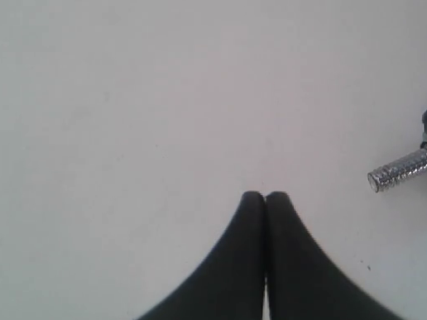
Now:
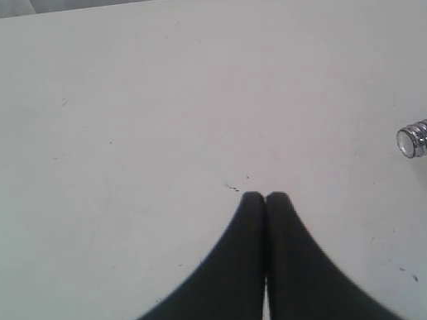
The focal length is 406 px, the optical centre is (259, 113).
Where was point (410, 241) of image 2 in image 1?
[368, 242]
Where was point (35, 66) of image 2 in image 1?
[72, 52]
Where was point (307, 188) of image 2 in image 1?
[304, 197]
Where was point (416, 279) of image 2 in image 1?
[368, 268]
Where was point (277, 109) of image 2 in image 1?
[283, 119]
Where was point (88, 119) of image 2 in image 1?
[135, 121]
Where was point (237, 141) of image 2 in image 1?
[254, 151]
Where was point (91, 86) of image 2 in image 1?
[128, 82]
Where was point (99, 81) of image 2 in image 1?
[134, 76]
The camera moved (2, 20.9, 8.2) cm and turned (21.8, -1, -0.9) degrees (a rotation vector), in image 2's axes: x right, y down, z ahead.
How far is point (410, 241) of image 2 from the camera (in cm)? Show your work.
Same point in image 1: (368, 242)
Lens distortion: small
Without the rotation = (368, 242) rotated by (-21.8, 1, 0.9) degrees = (398, 451)
Disparity in y = 451 − 241 = 210 px
Pixels from centre = 451 − 113 = 338 px
Depth = (focal length × move down − pixels from centre × move ahead) ÷ disparity = (406 × 20.9 − 338 × 8.2) ÷ 210 = (8485.4 − 2771.6) ÷ 210 = 5713.8 ÷ 210 = 27.2 cm
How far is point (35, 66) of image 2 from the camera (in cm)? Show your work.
Same point in image 1: (72, 52)
Lens distortion: small
Without the rotation = (72, 52) rotated by (-21.8, 1, 0.9) degrees = (78, 206)
Disparity in y = 206 − 66 = 140 px
Pixels from centre = 206 − 113 = 93 px
Depth = (focal length × move down − pixels from centre × move ahead) ÷ disparity = (406 × 20.9 − 93 × 8.2) ÷ 140 = (8485.4 − 762.6) ÷ 140 = 7722.8 ÷ 140 = 55.2 cm
